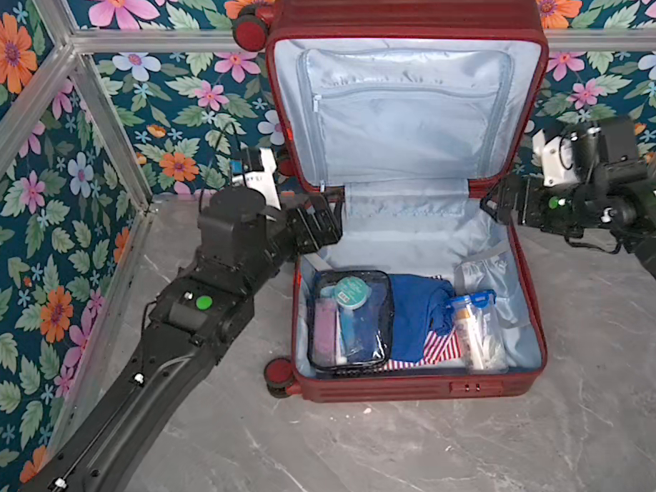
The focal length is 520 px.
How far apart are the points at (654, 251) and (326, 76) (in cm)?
54.6
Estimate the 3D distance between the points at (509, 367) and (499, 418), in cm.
8.8
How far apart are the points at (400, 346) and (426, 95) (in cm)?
42.8
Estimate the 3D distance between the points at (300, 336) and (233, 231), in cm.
41.9
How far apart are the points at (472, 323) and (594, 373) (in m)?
0.256
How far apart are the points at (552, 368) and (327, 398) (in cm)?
41.2
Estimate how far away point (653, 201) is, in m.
0.510
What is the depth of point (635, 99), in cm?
105.5
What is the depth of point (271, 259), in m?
0.600
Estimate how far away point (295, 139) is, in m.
0.947
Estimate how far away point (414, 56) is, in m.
0.780
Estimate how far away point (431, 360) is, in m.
0.918
